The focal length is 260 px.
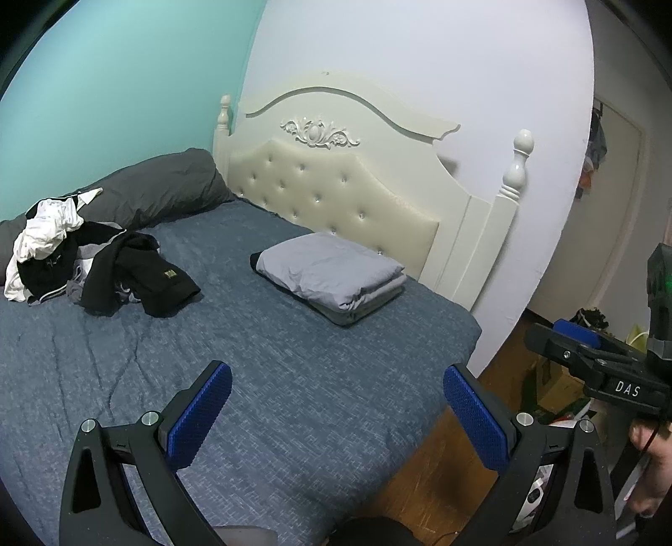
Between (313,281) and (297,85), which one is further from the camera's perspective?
(297,85)

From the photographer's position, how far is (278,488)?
0.937 feet

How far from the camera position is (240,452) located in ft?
1.06

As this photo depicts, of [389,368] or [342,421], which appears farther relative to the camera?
[389,368]

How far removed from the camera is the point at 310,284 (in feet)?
2.04

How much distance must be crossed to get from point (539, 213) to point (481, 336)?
50.4cm

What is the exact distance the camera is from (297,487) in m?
0.29

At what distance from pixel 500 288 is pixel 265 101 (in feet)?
3.98

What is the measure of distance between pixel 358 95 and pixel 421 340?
0.79m

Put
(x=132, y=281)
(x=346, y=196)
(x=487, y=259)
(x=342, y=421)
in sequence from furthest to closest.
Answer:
1. (x=346, y=196)
2. (x=487, y=259)
3. (x=132, y=281)
4. (x=342, y=421)

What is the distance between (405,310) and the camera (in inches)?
27.33

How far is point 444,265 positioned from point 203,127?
4.495 feet

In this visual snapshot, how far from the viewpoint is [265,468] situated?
310mm

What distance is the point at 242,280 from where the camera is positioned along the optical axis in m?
0.71

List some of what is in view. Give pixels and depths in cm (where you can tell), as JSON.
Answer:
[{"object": "rolled grey duvet", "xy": [169, 185], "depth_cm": 85.7}, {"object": "cream tufted headboard", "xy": [337, 180], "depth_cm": 87.4}, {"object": "teal wall", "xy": [105, 85]}, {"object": "bed", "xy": [295, 379], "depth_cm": 47.5}, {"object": "wooden floor", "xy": [441, 452], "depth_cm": 84.5}]

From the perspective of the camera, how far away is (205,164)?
98.3 cm

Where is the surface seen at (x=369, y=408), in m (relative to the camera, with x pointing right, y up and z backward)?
(0.060, -0.230, -0.439)

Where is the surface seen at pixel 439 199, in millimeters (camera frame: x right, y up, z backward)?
(310, 258, -717)
